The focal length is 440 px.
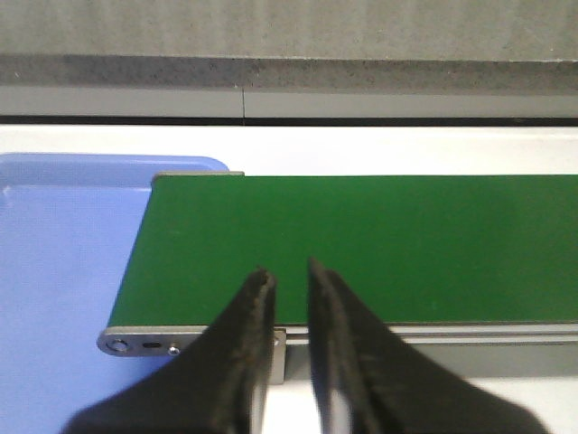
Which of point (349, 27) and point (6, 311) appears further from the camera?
point (349, 27)

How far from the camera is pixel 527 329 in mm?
283

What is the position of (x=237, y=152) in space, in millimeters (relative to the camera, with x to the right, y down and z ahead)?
(-61, -52, 517)

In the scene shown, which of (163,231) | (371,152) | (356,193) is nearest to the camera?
(163,231)

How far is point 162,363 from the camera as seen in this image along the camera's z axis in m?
0.323

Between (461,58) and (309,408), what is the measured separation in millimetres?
409

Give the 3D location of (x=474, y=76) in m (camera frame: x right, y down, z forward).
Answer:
(0.217, -0.141, 0.523)

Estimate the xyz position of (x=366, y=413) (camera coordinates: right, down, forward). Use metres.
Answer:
(0.011, 0.032, 0.066)

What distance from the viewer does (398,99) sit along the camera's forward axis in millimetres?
554

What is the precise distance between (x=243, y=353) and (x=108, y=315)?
31.4 centimetres

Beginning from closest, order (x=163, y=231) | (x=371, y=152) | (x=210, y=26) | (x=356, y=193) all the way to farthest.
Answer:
(x=163, y=231)
(x=356, y=193)
(x=371, y=152)
(x=210, y=26)

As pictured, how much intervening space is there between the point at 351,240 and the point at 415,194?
78mm

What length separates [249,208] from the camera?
353mm

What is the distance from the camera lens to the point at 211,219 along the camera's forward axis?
344 mm

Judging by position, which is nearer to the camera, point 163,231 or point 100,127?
point 163,231

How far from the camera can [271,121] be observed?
570 millimetres

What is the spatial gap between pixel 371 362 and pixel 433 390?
0.036 feet

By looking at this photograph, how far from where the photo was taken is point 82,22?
0.566m

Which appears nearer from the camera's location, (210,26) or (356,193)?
(356,193)

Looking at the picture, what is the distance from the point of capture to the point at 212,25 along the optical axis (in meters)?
0.567

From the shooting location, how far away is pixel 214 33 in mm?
552

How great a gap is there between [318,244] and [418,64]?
29.1 centimetres

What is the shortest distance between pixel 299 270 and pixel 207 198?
104 millimetres
